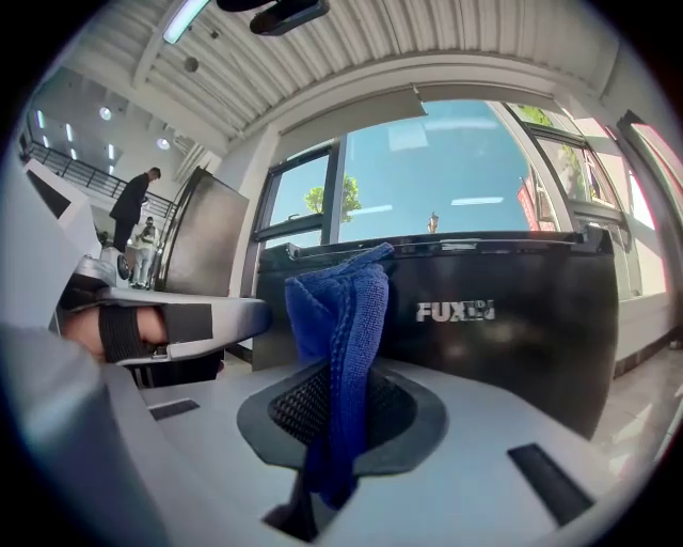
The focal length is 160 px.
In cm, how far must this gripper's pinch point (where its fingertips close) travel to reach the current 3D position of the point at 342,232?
121.6

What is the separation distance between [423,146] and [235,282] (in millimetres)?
2205

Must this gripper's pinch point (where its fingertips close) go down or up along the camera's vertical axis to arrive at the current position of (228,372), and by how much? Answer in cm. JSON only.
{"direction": "down", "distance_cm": 49.9}

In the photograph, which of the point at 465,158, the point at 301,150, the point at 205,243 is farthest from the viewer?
the point at 301,150

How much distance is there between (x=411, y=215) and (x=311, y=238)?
31.95 inches

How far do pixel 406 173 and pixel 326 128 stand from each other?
102.2cm

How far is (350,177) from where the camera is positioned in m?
1.369

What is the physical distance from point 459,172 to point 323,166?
1.220 metres

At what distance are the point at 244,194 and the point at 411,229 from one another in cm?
163.0

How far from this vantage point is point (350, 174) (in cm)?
137.9

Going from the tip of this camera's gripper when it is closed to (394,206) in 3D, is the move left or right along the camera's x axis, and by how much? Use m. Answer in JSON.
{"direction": "right", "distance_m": 0.378}

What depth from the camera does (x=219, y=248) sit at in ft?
2.549

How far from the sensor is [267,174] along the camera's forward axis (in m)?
1.644

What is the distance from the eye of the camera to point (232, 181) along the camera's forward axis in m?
1.506

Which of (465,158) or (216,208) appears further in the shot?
(465,158)

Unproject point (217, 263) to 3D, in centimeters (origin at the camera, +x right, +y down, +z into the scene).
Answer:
(-73.1, -5.9, 77.1)

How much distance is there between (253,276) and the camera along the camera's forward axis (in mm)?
1524

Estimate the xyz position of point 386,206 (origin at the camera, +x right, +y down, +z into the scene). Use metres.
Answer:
(0.318, -0.519, 1.171)

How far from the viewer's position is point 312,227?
1270 millimetres

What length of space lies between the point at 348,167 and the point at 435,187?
2.783 ft

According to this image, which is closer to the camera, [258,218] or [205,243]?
[205,243]

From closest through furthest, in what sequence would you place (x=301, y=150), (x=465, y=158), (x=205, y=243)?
(x=205, y=243) → (x=465, y=158) → (x=301, y=150)

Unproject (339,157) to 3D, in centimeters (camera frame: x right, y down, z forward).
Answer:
(-5.2, -103.5, 125.0)

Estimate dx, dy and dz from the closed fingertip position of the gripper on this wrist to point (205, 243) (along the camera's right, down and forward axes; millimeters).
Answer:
(-753, -219, 593)

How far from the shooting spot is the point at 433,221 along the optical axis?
40.26 inches

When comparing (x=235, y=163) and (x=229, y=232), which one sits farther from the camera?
(x=235, y=163)

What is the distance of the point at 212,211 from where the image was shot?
2.360 feet
